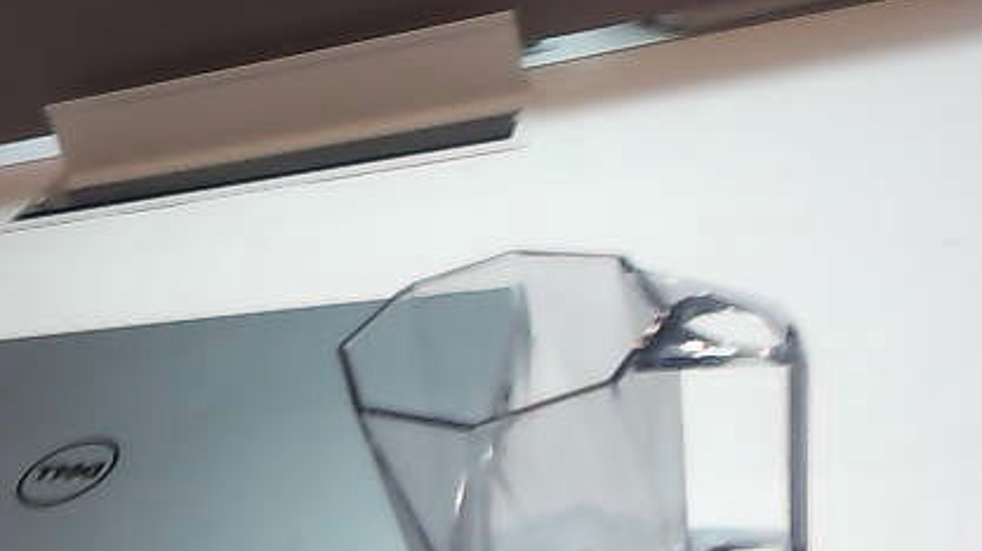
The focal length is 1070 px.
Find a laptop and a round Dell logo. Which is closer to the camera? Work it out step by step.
Laptop: at (109, 547), depth ≈ 36.3 cm
Round Dell logo: at (69, 472), depth ≈ 41.1 cm
Depths: 36.3 < 41.1
Closer: laptop
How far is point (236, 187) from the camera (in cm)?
70.7
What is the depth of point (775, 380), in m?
0.382
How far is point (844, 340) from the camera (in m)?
0.391
